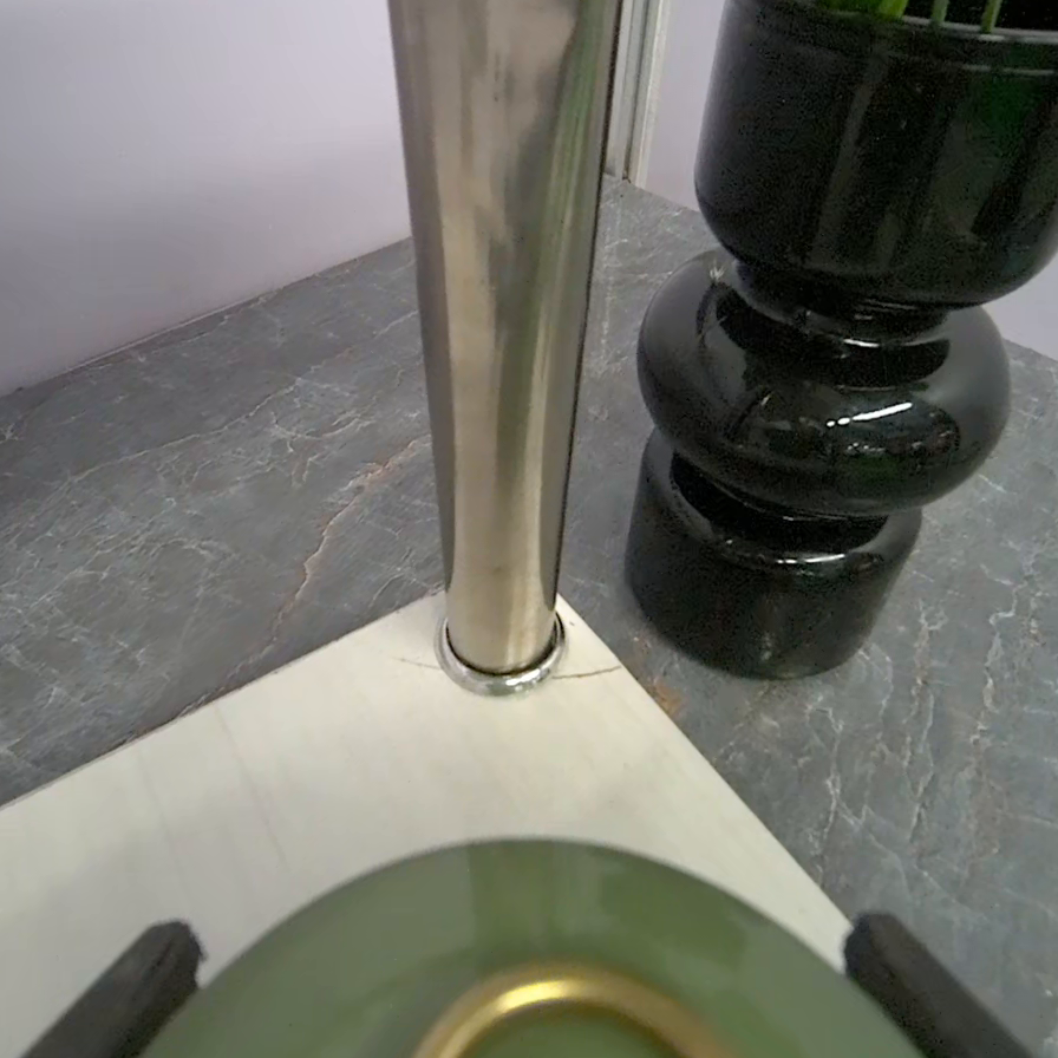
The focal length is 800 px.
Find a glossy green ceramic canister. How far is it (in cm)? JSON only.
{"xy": [534, 1020], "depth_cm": 6.1}
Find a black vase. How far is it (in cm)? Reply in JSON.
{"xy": [905, 145], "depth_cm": 16.3}
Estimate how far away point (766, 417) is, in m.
0.213
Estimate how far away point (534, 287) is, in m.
0.127
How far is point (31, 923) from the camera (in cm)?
14.3
